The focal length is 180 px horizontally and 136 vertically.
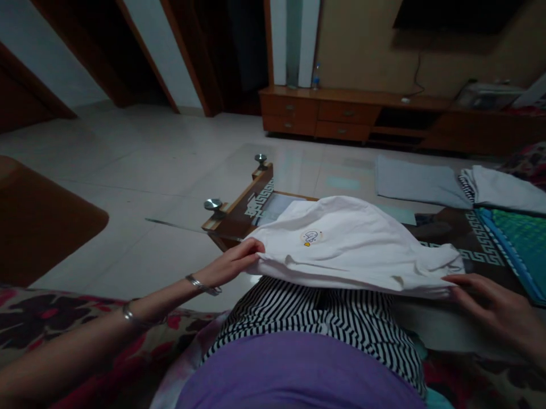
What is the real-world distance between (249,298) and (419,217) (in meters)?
0.810

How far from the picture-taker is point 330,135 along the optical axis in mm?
1673

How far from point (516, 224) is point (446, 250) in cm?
33.4

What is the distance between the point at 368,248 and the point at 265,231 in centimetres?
25.1

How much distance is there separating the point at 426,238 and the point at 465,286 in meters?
0.639

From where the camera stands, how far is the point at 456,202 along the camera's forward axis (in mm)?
501

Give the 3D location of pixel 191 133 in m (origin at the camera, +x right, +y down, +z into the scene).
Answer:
(-0.895, -1.062, 2.215)

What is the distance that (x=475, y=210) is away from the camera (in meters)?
0.482

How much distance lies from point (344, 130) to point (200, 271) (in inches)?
73.44

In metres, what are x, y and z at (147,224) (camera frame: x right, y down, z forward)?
(-0.701, 0.157, 1.119)

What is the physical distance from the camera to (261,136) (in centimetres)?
204.2

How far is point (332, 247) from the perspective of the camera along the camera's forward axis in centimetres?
38.8

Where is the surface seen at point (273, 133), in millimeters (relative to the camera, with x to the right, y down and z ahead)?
(14, -957, 1863)

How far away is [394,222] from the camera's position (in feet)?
1.376

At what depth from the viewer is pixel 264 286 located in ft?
1.261

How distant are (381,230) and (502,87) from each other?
6.528 ft

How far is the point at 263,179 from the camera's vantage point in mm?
842

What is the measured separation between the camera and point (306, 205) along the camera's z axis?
467mm
